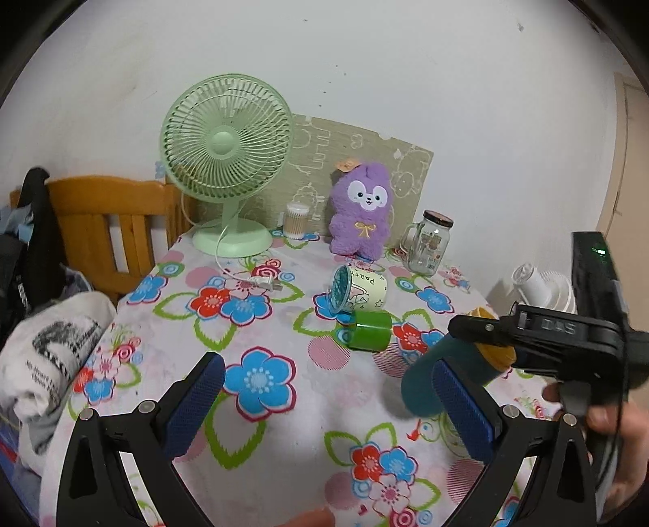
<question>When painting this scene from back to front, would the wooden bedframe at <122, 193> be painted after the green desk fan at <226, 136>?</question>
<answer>No.</answer>
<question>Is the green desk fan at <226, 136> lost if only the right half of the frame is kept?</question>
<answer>Yes.</answer>
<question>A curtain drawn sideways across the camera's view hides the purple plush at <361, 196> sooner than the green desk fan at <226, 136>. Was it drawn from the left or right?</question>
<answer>Right.</answer>
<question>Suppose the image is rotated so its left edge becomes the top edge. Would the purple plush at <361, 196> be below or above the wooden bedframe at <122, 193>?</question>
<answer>Below.</answer>
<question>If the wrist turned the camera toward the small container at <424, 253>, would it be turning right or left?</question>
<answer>Right.</answer>
